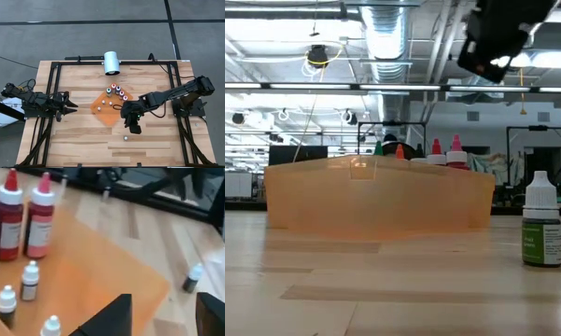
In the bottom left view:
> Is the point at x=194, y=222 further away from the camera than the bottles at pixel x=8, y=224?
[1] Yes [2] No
[1] Yes
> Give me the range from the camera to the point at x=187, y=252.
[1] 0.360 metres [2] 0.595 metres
[2] 0.595 metres
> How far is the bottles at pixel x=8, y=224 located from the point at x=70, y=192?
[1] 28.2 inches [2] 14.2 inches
[2] 14.2 inches
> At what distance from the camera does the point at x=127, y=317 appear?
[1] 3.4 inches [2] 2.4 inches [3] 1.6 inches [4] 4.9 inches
[1] 3.4 inches
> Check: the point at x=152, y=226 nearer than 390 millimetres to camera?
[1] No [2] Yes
[1] No
